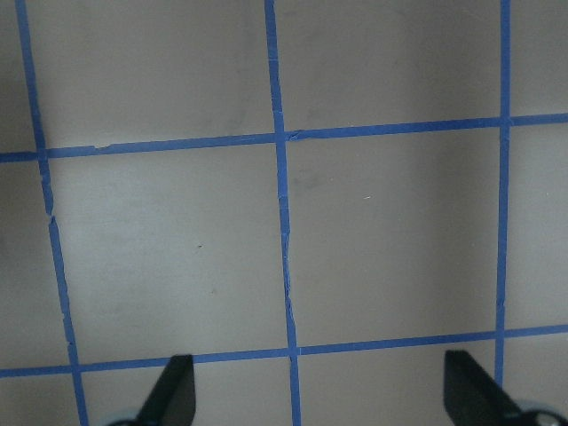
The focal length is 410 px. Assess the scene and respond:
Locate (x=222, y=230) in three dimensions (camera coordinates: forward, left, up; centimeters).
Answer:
(44.0, 6.7, -1.7)

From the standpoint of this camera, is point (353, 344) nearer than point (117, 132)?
No

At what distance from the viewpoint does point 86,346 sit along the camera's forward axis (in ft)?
1.492

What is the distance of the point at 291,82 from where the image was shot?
418mm

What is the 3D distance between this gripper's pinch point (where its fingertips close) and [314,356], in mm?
324

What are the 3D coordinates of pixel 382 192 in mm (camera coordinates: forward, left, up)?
(440, -104, 24)

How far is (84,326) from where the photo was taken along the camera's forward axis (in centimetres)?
45.1

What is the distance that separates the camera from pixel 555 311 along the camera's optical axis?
0.468m

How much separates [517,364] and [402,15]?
0.409 meters

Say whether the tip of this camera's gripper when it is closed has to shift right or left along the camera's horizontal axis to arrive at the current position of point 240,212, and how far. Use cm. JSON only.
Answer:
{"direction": "left", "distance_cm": 6.0}

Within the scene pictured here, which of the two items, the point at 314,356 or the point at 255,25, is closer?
the point at 255,25

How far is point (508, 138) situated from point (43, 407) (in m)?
0.593

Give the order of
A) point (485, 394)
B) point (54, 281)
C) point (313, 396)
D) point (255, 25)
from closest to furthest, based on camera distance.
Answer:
point (485, 394)
point (255, 25)
point (54, 281)
point (313, 396)

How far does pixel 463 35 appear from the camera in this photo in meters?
0.417

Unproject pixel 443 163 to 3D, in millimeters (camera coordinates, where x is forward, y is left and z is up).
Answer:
(437, -168, 54)

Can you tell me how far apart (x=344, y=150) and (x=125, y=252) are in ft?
0.841

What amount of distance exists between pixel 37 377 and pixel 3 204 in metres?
0.196

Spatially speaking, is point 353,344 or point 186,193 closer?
point 186,193

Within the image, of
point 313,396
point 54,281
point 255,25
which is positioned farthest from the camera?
point 313,396

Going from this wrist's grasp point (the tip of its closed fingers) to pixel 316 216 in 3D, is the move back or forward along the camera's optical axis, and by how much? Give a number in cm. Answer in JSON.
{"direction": "forward", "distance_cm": 28.1}

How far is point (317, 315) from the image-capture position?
460 millimetres

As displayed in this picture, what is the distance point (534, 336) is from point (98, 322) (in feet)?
1.617

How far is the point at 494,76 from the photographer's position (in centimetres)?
42.4

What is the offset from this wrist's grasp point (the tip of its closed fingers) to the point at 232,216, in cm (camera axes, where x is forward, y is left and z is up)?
(27.8, 6.9, 5.6)

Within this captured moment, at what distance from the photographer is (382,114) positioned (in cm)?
42.7

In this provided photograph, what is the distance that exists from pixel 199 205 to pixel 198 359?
0.575 feet

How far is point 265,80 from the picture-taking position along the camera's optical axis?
1.369ft
